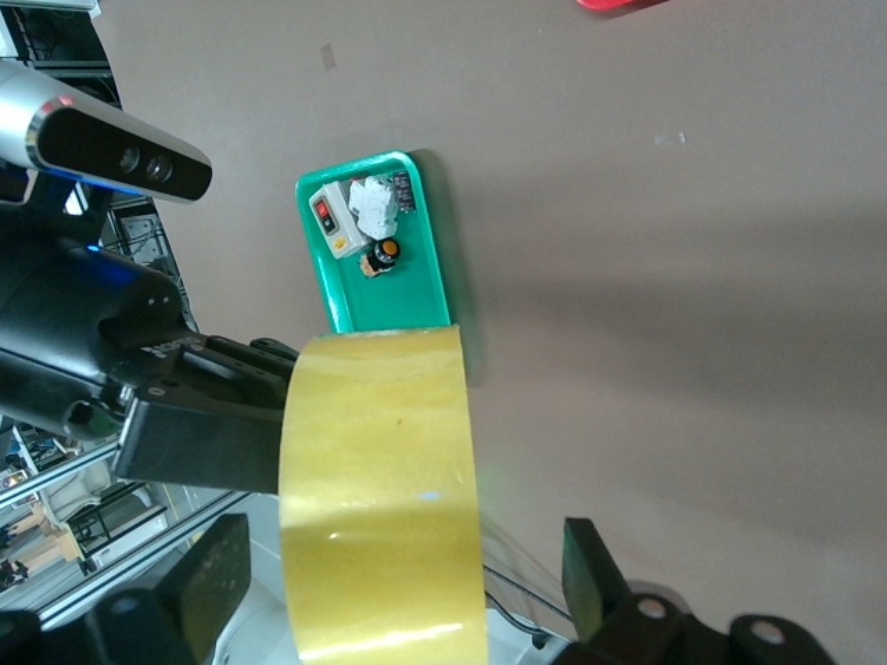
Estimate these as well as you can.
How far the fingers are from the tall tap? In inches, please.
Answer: I don't see any tall tap in this image.
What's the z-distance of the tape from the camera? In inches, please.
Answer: 5.8 in
